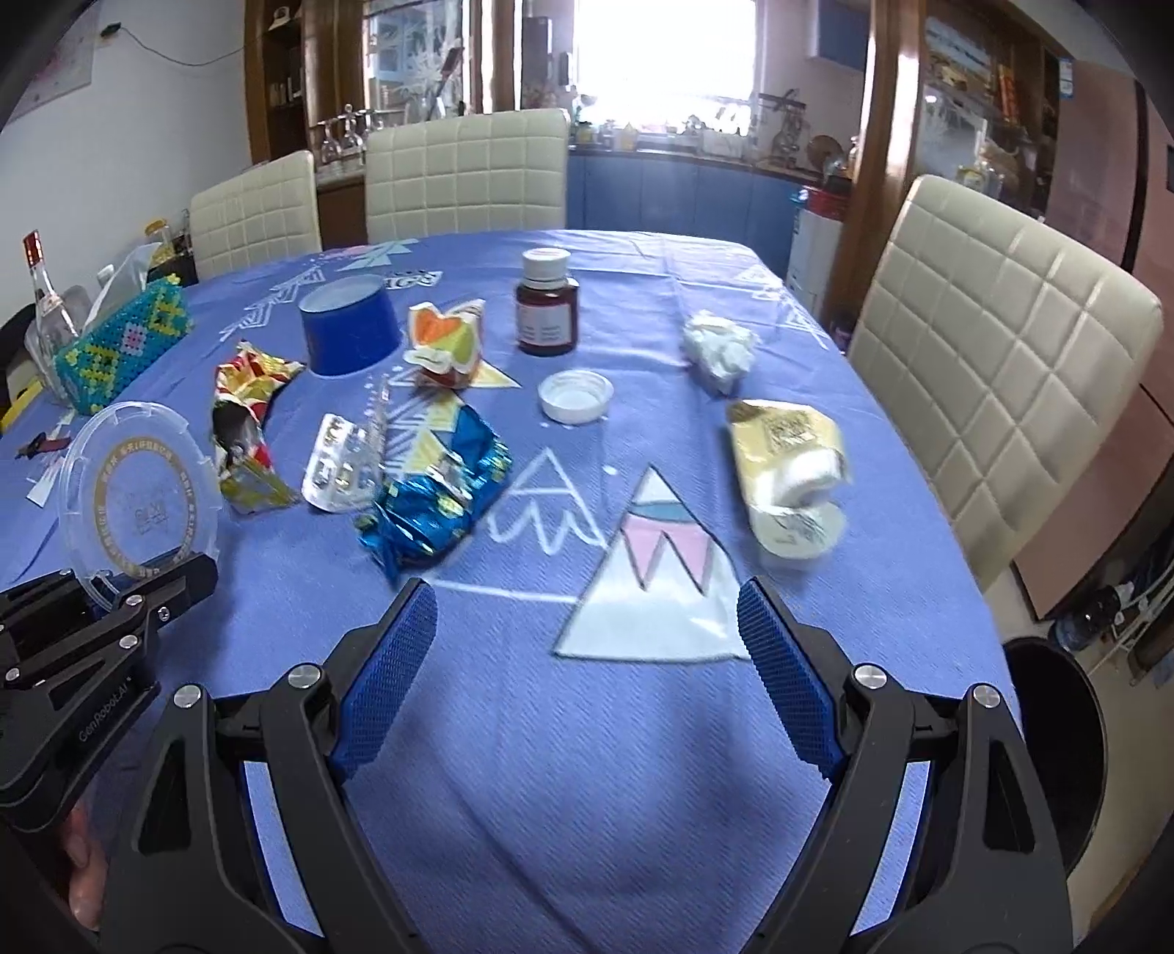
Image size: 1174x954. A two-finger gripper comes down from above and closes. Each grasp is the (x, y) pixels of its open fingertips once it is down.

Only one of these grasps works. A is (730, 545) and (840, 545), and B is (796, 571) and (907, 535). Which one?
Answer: A

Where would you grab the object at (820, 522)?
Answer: [[714, 480], [842, 489]]

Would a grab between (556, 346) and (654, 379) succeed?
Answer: No

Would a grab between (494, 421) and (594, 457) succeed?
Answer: No

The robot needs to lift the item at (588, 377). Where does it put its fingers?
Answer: [[522, 401], [629, 401]]

